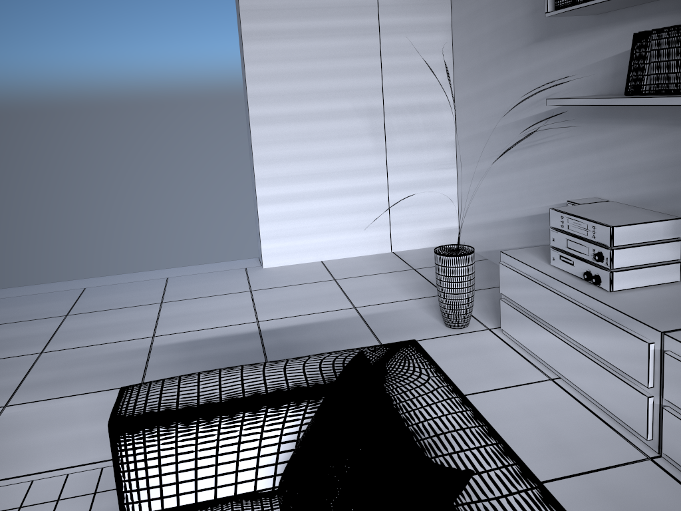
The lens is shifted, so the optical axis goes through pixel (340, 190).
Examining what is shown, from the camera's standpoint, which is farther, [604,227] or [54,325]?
[54,325]

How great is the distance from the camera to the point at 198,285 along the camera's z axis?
4.32 meters

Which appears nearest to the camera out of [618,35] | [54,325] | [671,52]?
[671,52]

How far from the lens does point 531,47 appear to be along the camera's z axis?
11.8 ft

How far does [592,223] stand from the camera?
7.90 ft

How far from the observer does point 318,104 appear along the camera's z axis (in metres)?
4.55

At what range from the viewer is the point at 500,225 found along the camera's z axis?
4221mm

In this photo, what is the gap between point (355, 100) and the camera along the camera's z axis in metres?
4.61

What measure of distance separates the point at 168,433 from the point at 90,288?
3.30 meters

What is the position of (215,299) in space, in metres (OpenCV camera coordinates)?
(-0.85, 0.74, 3.97)

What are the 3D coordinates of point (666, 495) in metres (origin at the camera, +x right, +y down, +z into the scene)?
(1.02, 0.96, 1.84)

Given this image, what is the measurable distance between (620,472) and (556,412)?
39 centimetres

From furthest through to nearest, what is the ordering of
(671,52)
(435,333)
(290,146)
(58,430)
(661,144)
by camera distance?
(290,146) > (435,333) > (661,144) > (58,430) > (671,52)

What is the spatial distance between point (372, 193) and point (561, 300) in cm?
239

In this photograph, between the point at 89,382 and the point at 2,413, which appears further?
the point at 89,382

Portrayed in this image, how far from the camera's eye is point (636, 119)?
2.77m

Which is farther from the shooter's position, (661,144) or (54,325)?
(54,325)

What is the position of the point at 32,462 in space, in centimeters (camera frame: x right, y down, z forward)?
(-118, 104, 224)

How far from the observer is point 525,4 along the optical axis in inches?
142

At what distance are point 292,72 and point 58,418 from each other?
9.30 feet

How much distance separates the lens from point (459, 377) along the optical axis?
2677 millimetres

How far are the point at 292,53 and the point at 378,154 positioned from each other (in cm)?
104

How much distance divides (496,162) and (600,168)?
115cm
